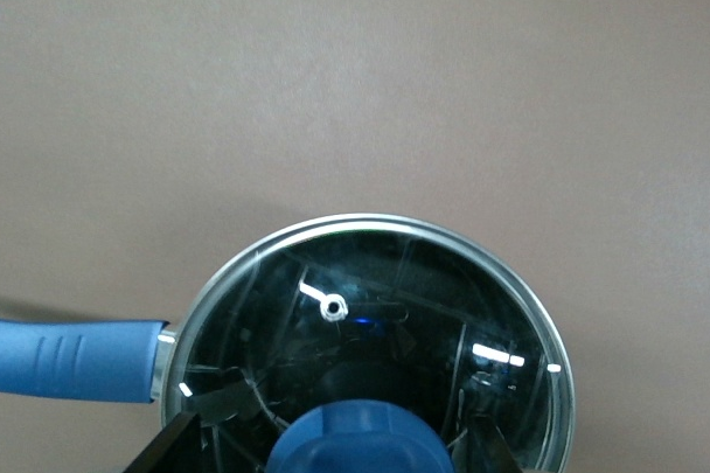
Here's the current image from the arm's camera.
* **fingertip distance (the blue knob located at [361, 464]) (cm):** 3.0
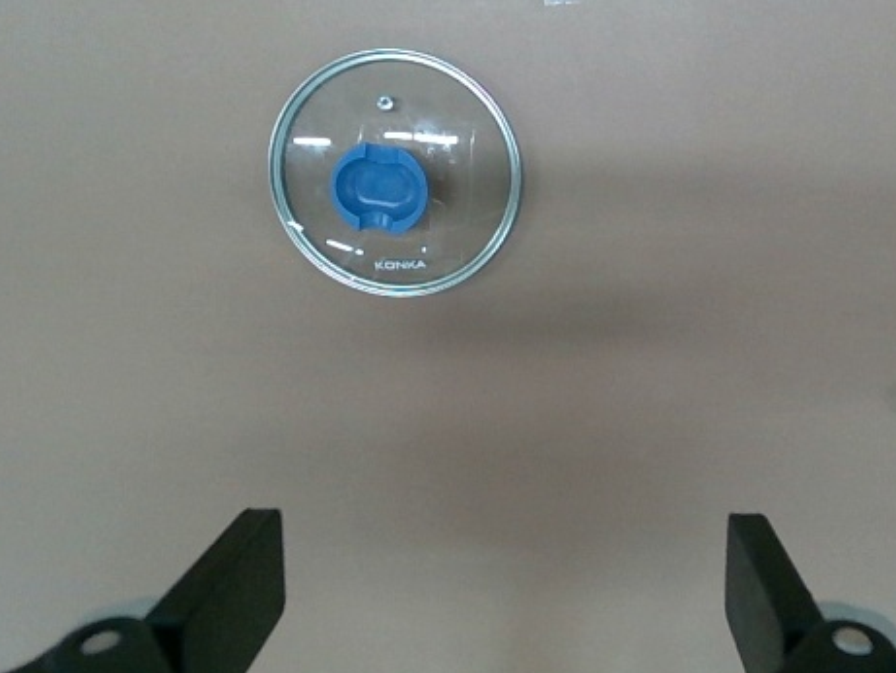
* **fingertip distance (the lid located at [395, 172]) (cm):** 33.2
